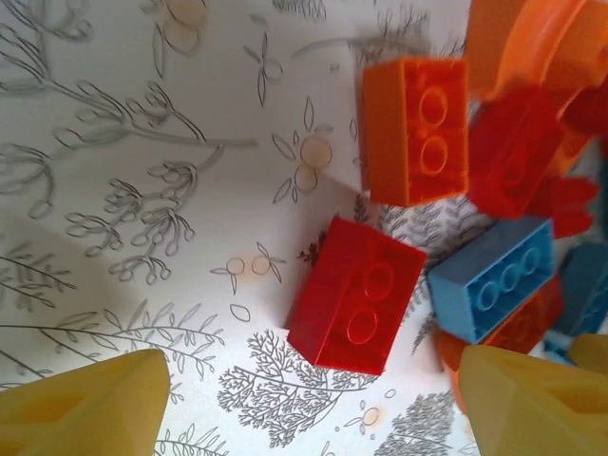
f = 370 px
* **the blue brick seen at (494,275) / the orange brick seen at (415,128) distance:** 8 centimeters
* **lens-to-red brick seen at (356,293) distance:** 12 centimeters
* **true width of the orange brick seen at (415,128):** 4 centimeters
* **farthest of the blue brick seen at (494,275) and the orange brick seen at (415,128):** the blue brick
